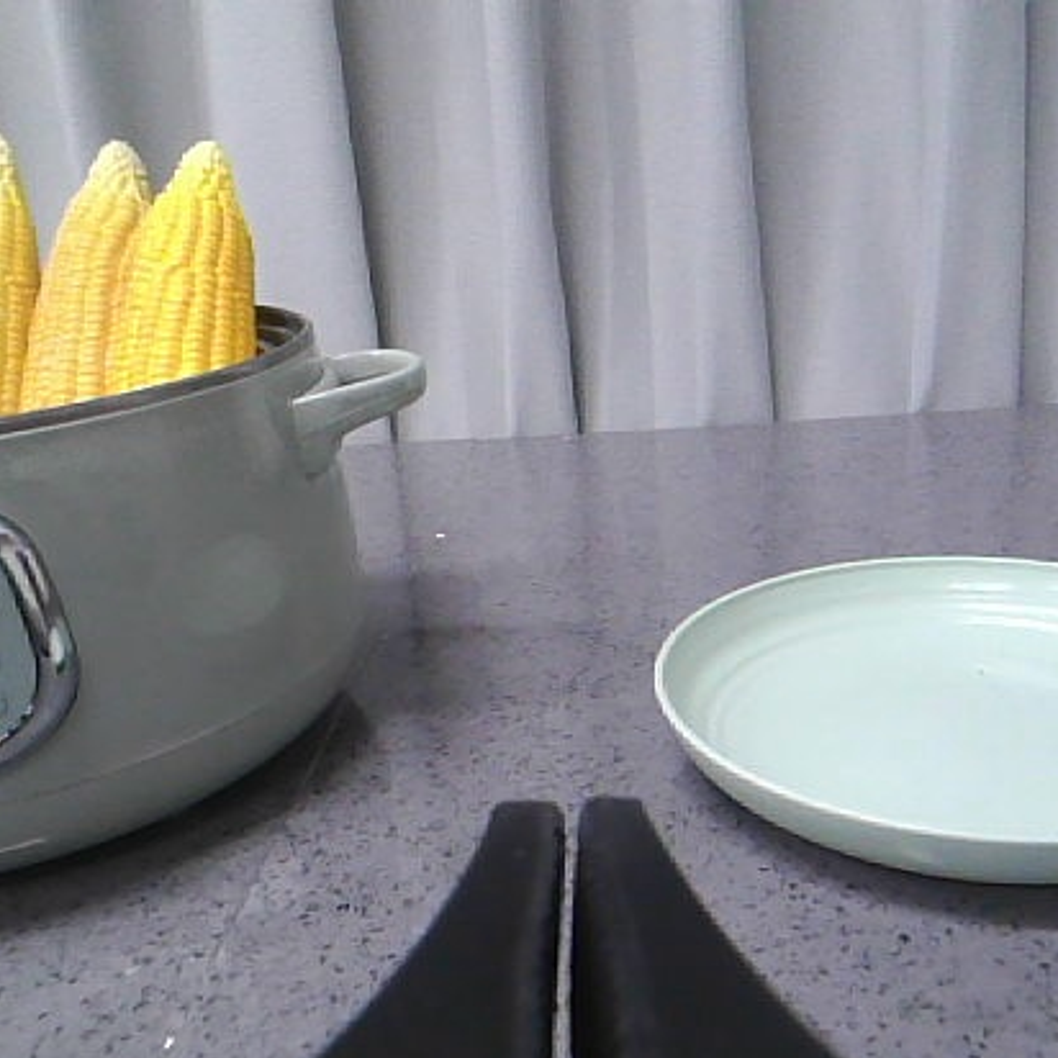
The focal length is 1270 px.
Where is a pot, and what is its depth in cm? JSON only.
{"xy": [39, 627], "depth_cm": 32.8}
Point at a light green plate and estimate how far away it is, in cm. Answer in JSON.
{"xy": [951, 717], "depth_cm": 40.9}
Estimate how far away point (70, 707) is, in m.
0.337
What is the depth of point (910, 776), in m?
0.377
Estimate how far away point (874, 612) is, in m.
0.473
